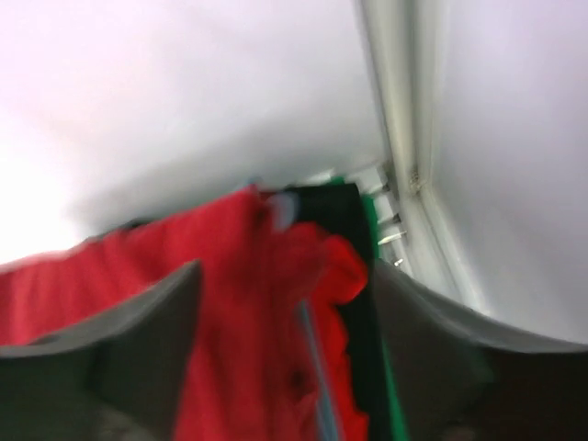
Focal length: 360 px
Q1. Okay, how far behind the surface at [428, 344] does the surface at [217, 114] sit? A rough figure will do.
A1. I'd say 5 inches.

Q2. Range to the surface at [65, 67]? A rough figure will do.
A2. Somewhere near 7 inches.

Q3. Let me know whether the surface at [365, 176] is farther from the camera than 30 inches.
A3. No.

